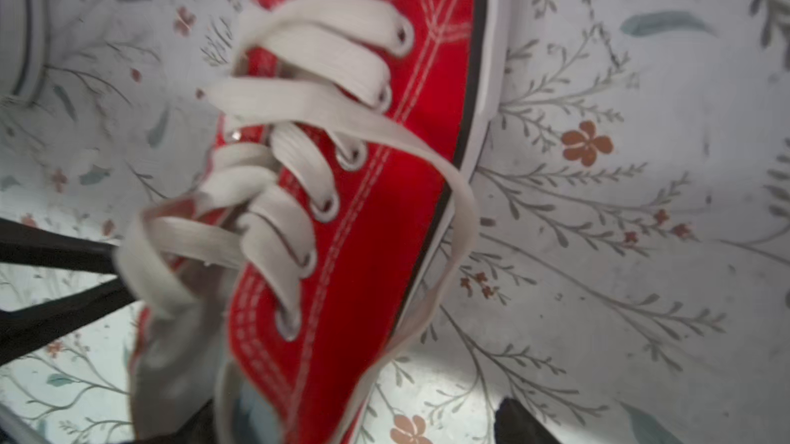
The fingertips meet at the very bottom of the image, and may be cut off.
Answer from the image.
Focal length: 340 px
Q: How much lateral travel brings the tool tip in line with the white shoelace at (x=312, y=29)? Tell me briefly.
A: That's 1.4 cm to the left.
Q: Which way is the shoe at (x=275, y=267) from the gripper, left or right? Tell me briefly.
A: I'm going with left.
Q: Along the gripper's forward direction, how far do the fingertips have left to the white shoelace at (x=312, y=29)? Tell me briefly.
A: 4.0 cm more.
Q: Distance of the shoe at (x=275, y=267) from the lens? Tell me briefly.
A: Around 8.2 cm.
